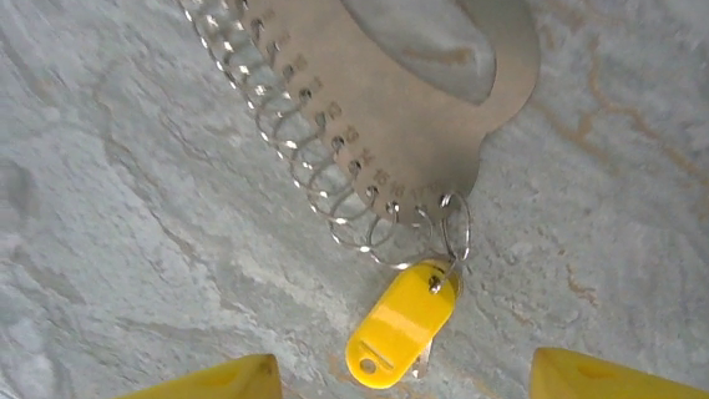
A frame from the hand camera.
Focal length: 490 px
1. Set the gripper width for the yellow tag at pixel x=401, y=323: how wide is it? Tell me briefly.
Close to 0.021 m.
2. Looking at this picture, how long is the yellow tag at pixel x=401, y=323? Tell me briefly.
0.051 m end to end.
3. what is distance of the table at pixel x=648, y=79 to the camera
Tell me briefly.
Estimated at 0.152 m.
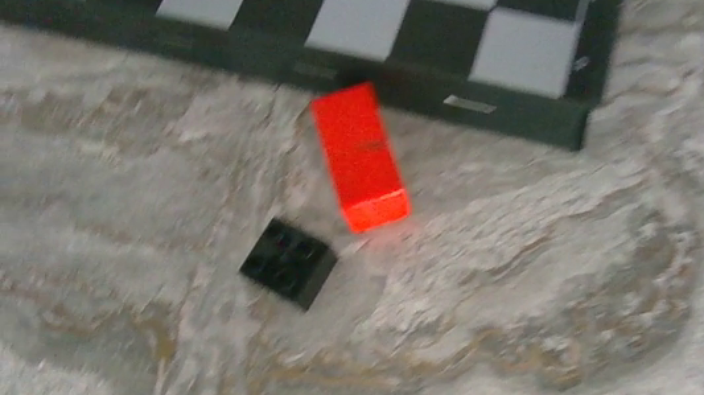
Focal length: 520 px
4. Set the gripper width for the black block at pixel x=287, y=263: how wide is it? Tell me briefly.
Close to 0.035 m.
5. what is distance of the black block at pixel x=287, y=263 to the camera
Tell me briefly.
Estimated at 0.231 m.
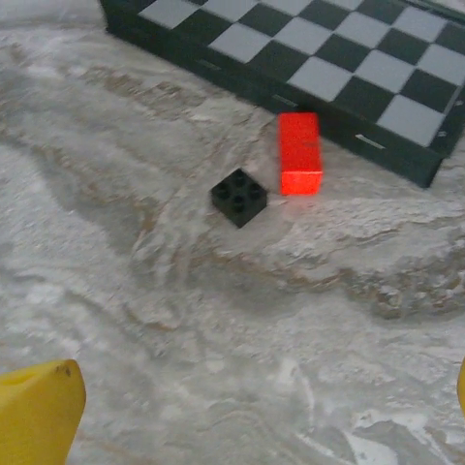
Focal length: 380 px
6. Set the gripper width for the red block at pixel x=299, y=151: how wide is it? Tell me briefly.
Close to 0.031 m.
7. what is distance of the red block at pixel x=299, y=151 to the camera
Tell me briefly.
Estimated at 0.284 m.
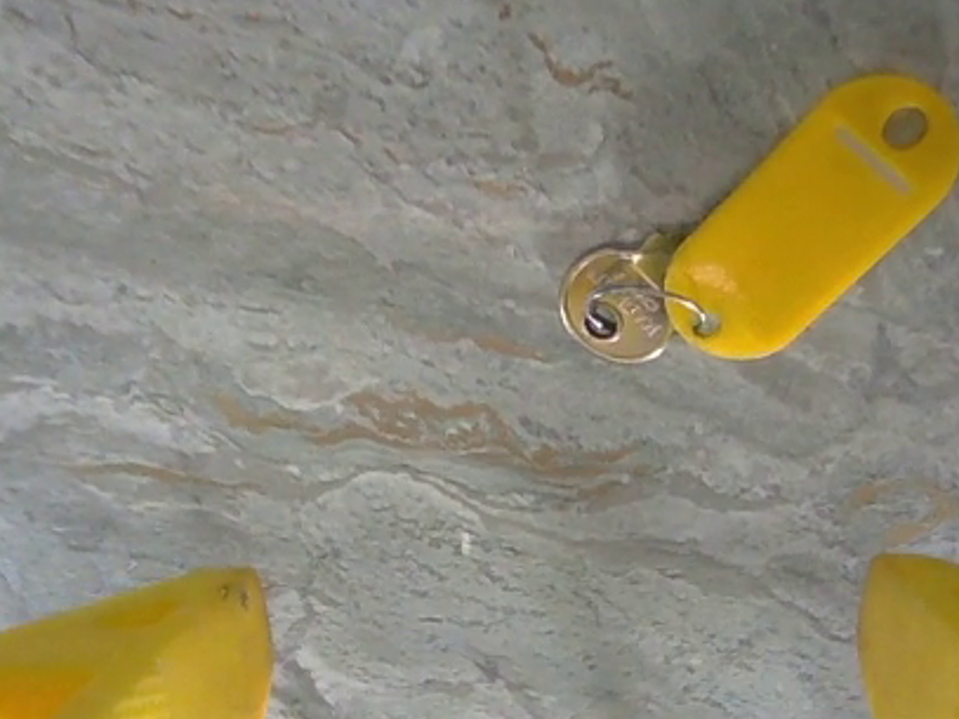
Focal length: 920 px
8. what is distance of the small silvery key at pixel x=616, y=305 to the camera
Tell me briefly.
Estimated at 0.141 m.
